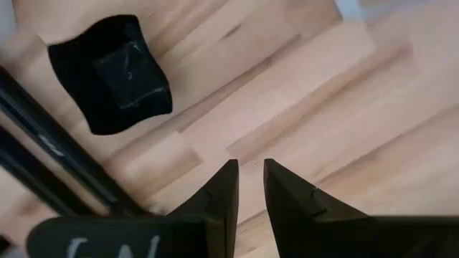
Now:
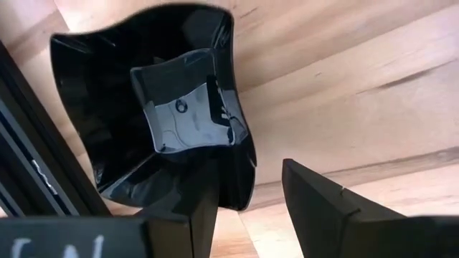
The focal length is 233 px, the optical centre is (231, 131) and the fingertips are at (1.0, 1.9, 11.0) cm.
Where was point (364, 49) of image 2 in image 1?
[211, 20]
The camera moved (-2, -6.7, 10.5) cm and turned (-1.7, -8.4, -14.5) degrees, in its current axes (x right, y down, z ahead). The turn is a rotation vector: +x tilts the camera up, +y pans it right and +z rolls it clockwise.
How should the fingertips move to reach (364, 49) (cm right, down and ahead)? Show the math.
In image 1: (211, 20)
Lens distortion: small
Without the rotation = (211, 20) rotated by (1.7, 8.4, 14.5) degrees = (275, 13)
Parallax in x = 275 - 364 = -89 px
Pixels from centre = 275 - 231 = 44 px
Depth = (focal length · move right - pixels from centre · move ahead) / parallax = (233 · (-2) - 44 · 10.5) / (-89) = (-466 - 462) / (-89) = -928 / (-89) = 10.4 cm
Right of the camera = (x - centre x) · depth / focal length = (364 - 231) · 10.4 / 233 = 5.9 cm
Down from the camera = (y - centre y) · depth / focal length = (49 - 131) · 10.4 / 233 = -3.7 cm
From the fingertips = (right, down, depth) - fingertips = (5.9, -3.7, 10.4) - (1.0, 1.9, 11.0) = (4.9, -5.6, -0.6) cm
Between the fingers? no
